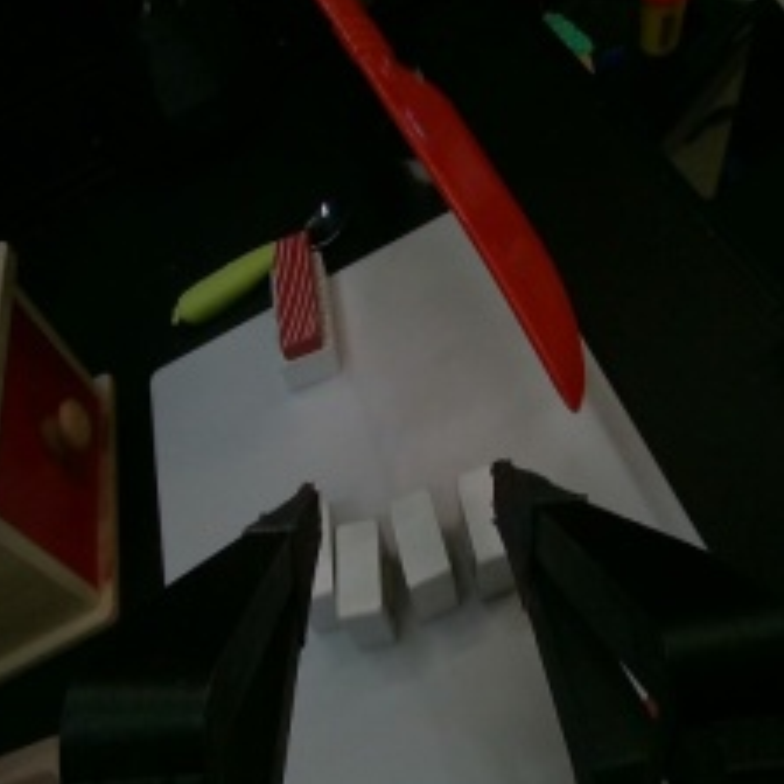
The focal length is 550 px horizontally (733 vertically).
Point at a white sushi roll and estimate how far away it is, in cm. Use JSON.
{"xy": [418, 565], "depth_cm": 25.4}
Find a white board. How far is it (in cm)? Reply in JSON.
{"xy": [439, 453], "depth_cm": 32.2}
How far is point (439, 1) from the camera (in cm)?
53.7
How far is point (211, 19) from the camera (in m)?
0.484
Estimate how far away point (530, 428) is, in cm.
31.6
